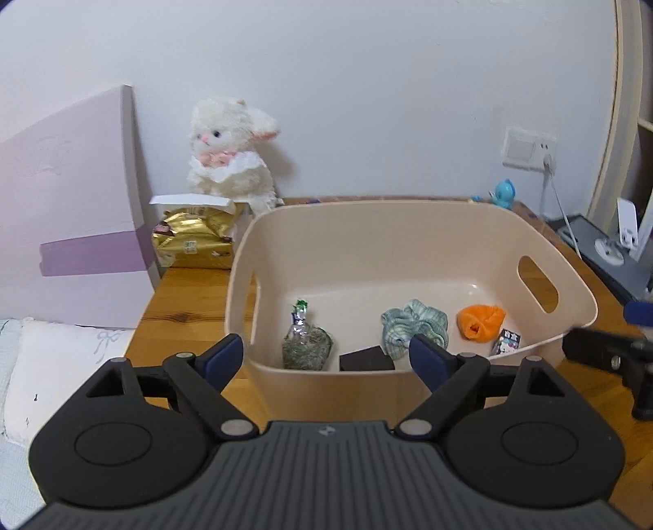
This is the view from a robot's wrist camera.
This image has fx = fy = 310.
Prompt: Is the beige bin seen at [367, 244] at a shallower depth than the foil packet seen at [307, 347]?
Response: no

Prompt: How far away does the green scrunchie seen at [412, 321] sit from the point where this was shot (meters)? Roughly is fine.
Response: 0.29 m

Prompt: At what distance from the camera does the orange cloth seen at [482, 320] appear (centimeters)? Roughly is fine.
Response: 30 cm

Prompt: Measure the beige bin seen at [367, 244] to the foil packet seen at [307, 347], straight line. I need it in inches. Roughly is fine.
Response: 5 in

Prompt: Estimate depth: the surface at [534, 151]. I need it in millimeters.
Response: 554 mm

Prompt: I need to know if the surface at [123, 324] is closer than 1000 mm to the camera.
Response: yes

